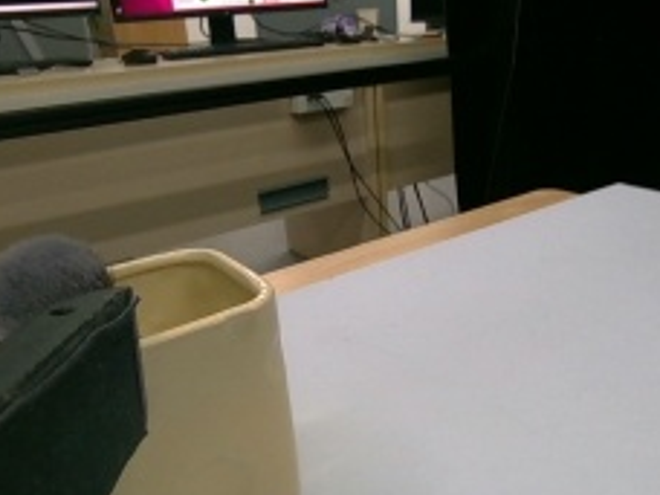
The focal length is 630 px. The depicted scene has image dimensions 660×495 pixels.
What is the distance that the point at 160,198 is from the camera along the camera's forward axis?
1506mm

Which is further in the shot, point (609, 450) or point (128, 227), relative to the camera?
point (128, 227)

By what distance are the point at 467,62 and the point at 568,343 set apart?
1246mm

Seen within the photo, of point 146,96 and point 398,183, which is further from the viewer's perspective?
point 398,183

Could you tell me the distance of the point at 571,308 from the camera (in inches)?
17.10

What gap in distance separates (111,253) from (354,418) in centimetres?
126.4

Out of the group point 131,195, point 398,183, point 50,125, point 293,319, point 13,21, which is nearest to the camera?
point 293,319

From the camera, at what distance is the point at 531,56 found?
153.7cm

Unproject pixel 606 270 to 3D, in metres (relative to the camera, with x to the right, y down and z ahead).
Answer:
(0.221, 0.019, 0.489)

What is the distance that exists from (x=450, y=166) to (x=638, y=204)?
1.356 m

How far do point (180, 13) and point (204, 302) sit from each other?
5.415ft

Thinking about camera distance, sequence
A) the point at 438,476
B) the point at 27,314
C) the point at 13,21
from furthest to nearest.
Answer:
the point at 13,21
the point at 438,476
the point at 27,314

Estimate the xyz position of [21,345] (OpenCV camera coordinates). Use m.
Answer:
(-0.037, 0.012, 0.077)

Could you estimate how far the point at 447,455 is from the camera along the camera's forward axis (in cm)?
30.1

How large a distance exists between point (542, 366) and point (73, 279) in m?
0.282

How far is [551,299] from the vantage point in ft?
1.478

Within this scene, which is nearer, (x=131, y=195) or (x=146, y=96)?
(x=146, y=96)

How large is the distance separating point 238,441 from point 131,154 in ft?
4.264

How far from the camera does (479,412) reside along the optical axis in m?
0.332

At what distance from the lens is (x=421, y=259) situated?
55.0cm

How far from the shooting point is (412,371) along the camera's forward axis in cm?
37.6

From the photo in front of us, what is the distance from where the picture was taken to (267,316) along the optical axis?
9.02 inches

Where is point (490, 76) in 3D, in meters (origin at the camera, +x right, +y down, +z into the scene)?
(0.400, -0.423, 1.552)
